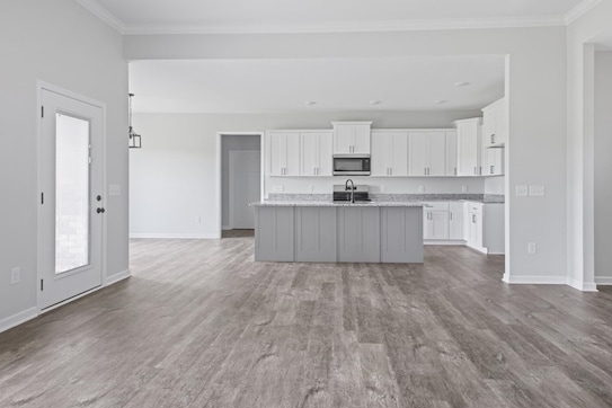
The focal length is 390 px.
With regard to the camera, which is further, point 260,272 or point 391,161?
point 391,161

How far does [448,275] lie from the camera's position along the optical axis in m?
4.96

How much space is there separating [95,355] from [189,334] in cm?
62

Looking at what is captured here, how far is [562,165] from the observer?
14.2ft

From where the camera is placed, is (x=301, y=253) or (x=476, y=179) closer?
(x=301, y=253)

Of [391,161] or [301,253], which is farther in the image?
[391,161]

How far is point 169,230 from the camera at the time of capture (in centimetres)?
862

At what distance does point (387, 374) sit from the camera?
2.29 metres

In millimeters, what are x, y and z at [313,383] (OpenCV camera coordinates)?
(45, 989, 2190)

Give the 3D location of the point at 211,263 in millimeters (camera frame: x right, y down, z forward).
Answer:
(-1375, 860, 5795)

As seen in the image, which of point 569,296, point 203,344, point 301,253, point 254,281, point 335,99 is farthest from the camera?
point 335,99

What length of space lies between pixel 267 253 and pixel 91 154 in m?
2.72

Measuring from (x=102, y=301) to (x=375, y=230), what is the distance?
11.7 feet

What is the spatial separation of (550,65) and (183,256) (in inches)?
223

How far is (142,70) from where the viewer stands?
5.37 m

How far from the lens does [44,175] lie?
3.48 meters

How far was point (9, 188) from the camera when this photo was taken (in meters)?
3.10

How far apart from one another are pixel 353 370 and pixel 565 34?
14.3ft

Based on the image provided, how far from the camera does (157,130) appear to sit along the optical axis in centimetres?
864

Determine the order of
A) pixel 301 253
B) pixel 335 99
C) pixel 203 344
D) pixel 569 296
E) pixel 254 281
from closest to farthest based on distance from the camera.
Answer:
pixel 203 344, pixel 569 296, pixel 254 281, pixel 301 253, pixel 335 99

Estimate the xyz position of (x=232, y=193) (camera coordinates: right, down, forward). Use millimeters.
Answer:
(-1918, -285, 10399)

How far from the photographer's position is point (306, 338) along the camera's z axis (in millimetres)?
2851

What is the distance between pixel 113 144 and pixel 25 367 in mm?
2760
